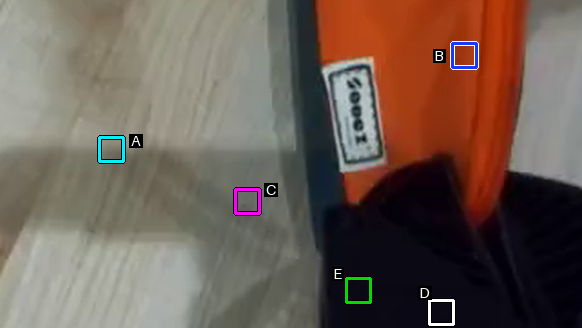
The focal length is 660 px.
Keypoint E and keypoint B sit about 8.3 centimeters from each other.
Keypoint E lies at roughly 14.0 centimeters from the camera.
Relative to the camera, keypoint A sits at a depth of 25.0 centimeters.
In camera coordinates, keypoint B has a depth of 18.7 centimeters.
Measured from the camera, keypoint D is 13.3 centimeters away.
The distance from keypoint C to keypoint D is 13.5 centimeters.
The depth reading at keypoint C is 25.9 centimeters.
